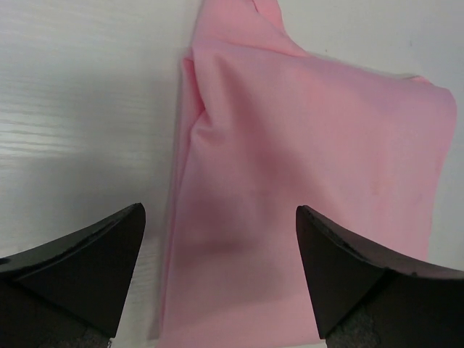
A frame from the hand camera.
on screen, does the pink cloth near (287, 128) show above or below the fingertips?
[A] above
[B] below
[A]
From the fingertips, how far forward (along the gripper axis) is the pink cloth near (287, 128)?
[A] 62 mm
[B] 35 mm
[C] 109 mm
[A]
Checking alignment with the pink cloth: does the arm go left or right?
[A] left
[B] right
[B]
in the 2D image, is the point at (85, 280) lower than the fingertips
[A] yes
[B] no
[A]
